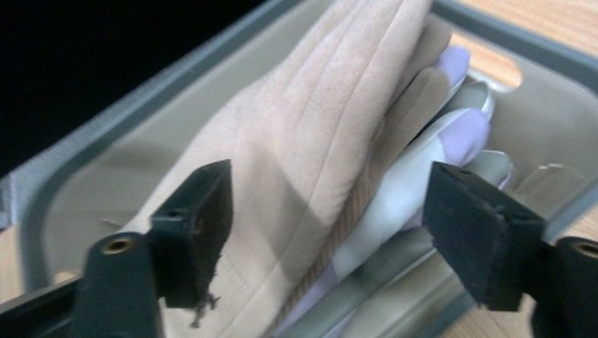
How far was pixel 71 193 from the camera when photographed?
192mm

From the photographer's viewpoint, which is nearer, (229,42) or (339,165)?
(339,165)

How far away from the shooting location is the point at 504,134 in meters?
0.177

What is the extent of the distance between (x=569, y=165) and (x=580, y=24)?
15.7 cm

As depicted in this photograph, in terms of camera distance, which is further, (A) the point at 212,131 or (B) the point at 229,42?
(B) the point at 229,42

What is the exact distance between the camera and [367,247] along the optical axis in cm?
13.1

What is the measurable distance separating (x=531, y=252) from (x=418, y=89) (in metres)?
0.070

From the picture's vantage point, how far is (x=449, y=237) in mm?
85

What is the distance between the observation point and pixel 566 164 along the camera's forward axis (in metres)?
0.146

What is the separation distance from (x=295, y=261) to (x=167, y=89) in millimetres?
150

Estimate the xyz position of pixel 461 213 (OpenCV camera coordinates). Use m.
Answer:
(0.043, 0.011, 0.079)

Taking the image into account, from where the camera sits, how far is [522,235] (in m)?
0.064

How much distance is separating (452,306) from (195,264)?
0.077m

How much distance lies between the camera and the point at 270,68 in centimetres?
22.0

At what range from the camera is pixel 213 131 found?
0.155 metres

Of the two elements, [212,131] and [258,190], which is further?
[212,131]

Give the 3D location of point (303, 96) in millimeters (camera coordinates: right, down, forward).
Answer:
(2, -25, 104)

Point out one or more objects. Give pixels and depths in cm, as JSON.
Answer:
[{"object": "tray wall", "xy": [494, 35], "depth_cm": 14.6}]
